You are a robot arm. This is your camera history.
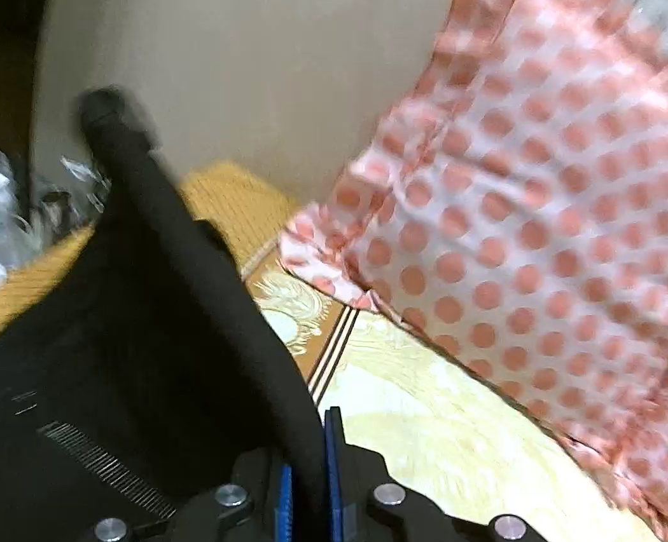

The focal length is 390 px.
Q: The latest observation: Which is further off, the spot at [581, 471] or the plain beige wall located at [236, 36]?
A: The plain beige wall located at [236, 36]
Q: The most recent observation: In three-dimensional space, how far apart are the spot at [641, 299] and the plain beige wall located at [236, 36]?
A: 21.5 in
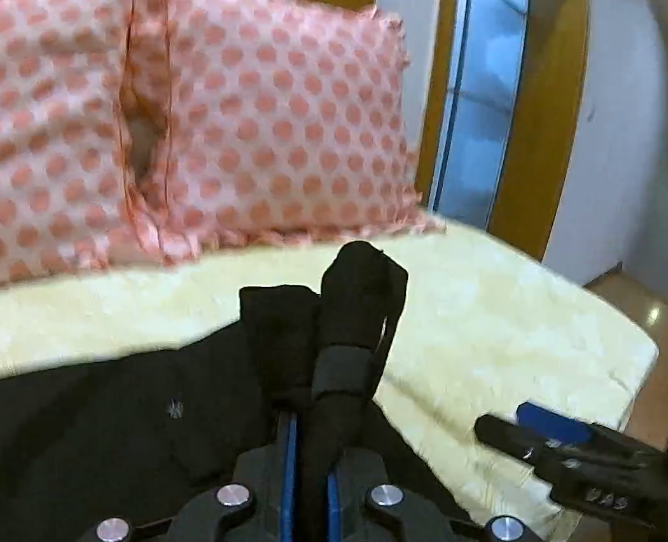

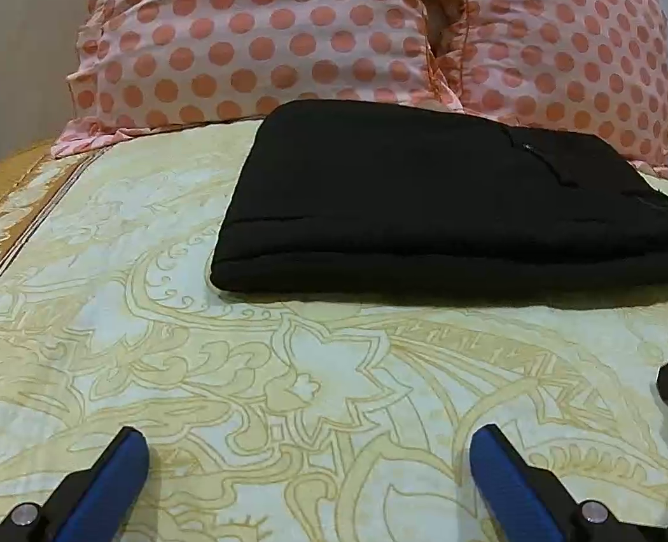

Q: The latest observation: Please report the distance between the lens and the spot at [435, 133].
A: 11.1 in
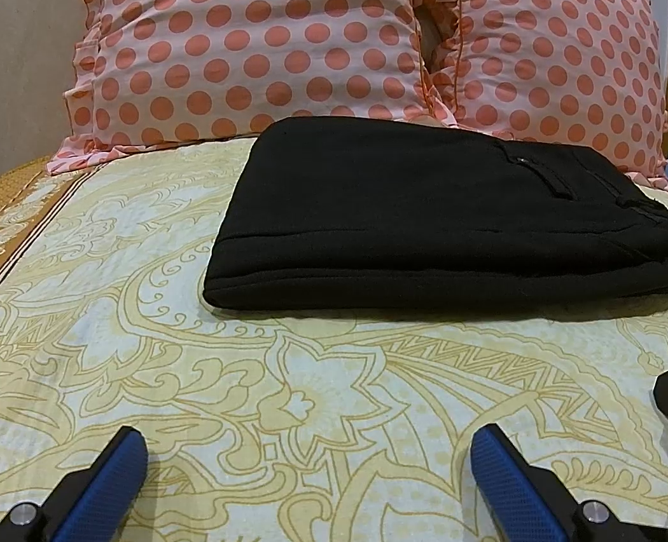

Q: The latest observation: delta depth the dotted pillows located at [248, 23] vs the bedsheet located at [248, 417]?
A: 9.7 in
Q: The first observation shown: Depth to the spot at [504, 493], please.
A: 11.1 in
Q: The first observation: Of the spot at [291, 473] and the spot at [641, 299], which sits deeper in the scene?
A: The spot at [641, 299]
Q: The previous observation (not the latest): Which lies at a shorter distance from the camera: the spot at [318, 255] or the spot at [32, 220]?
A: The spot at [318, 255]
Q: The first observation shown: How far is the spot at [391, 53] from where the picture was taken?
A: 15.3 in
